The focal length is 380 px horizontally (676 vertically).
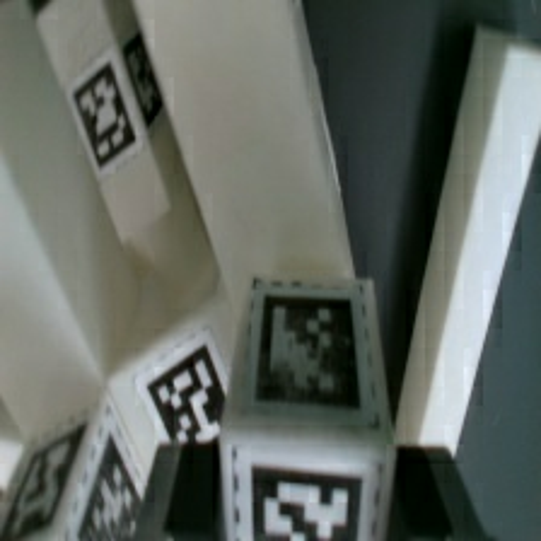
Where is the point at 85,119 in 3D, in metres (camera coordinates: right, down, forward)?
(-0.078, -0.034, 0.159)

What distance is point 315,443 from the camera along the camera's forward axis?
6.5cm

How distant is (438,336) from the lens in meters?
0.19

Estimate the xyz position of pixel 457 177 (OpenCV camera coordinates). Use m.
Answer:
(0.086, -0.023, 0.179)

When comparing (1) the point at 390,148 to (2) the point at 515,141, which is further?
(1) the point at 390,148

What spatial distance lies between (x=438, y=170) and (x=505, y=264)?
0.170 ft

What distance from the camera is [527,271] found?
20.5cm

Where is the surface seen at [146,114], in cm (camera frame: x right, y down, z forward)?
(-5.4, -3.6, 16.2)

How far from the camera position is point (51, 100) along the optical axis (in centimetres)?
10.9

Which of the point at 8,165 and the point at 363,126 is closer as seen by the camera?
the point at 8,165

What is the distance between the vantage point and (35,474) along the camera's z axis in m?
0.10

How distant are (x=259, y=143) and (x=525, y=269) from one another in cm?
18.2

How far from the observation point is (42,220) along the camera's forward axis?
98mm

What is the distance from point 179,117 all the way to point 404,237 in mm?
145

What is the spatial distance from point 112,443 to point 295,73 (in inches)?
2.90

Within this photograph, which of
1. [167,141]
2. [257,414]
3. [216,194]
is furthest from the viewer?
[167,141]

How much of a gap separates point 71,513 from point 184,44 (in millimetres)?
65

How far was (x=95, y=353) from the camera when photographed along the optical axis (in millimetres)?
106

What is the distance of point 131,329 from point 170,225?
2.07 inches

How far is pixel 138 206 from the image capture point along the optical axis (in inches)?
6.64

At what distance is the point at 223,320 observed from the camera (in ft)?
0.33

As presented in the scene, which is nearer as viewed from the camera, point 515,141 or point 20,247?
point 20,247

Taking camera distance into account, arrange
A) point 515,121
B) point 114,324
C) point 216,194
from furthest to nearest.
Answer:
1. point 515,121
2. point 114,324
3. point 216,194
